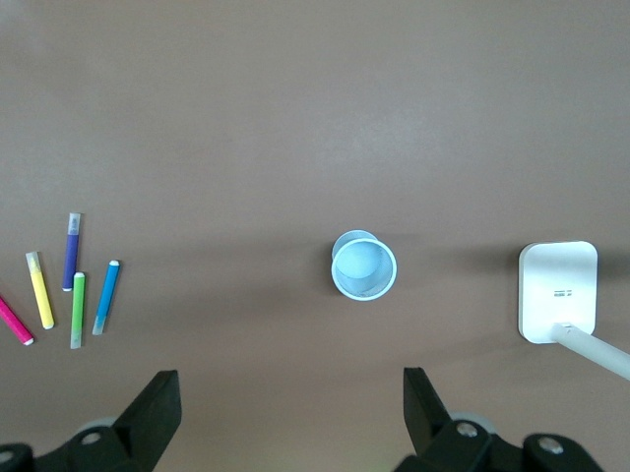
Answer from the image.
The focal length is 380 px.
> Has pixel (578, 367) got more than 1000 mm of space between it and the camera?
No
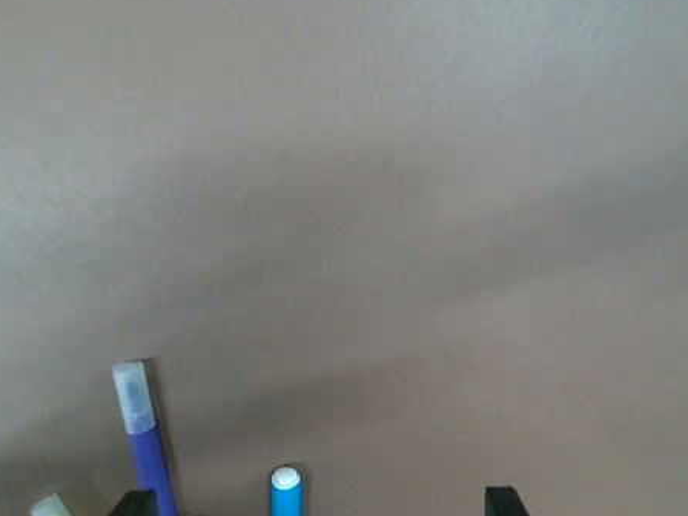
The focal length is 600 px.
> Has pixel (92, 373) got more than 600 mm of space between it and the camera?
No
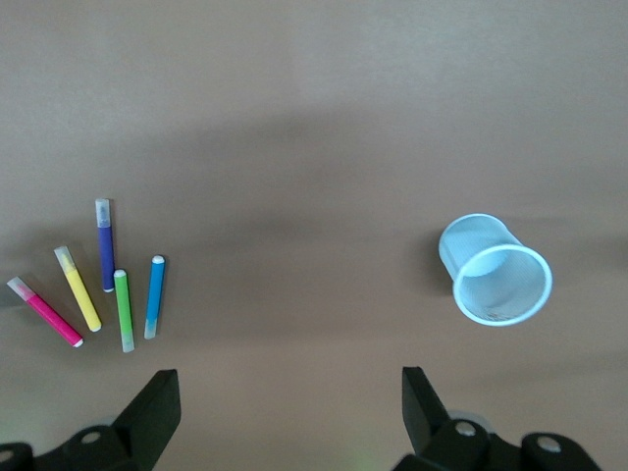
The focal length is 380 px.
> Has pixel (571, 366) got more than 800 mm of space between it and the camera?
No
